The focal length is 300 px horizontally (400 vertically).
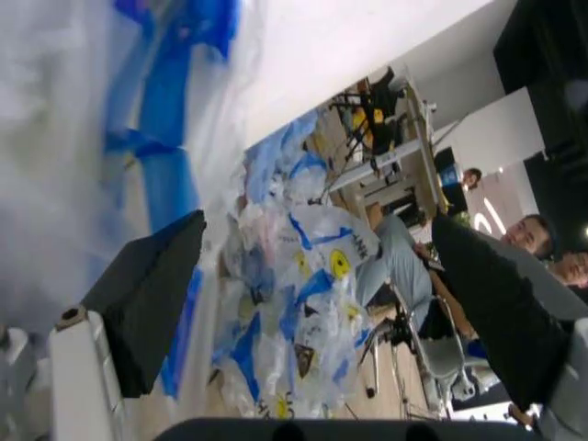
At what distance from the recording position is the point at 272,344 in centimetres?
73.4

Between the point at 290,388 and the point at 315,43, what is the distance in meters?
0.594

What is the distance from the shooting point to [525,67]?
4465 millimetres

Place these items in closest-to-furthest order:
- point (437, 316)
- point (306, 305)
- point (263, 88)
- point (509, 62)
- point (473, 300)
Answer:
point (473, 300) < point (263, 88) < point (306, 305) < point (437, 316) < point (509, 62)

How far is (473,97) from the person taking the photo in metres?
4.878

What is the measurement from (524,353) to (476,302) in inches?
0.74

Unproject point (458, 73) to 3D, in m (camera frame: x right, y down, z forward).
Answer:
(2.747, -1.846, 4.929)

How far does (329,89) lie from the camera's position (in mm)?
613

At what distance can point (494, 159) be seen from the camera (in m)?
4.646

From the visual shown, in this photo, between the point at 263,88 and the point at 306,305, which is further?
the point at 306,305

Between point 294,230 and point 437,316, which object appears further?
point 437,316

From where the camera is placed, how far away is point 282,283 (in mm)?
832

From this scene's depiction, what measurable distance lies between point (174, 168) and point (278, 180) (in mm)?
804

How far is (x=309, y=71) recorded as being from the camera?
52.4 cm

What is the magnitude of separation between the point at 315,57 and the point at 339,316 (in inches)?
23.07

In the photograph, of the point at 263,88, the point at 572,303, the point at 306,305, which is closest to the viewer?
the point at 572,303

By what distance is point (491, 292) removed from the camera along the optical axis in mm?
91

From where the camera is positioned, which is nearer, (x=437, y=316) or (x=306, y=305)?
(x=306, y=305)

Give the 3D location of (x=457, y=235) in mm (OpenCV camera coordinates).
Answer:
(60, 4, 108)

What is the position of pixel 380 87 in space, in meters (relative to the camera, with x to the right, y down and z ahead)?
(0.892, -1.031, 3.046)

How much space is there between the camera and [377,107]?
10.224 ft

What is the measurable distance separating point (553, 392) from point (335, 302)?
2.651ft

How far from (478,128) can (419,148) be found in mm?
3908
